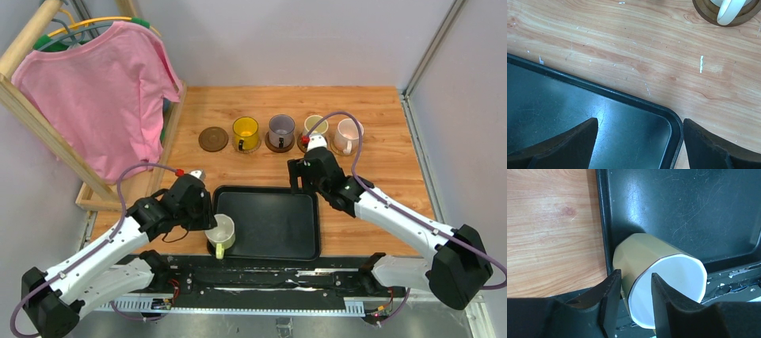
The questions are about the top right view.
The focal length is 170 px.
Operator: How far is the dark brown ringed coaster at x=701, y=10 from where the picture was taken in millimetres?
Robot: 250
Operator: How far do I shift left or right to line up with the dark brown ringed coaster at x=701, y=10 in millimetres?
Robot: 86 right
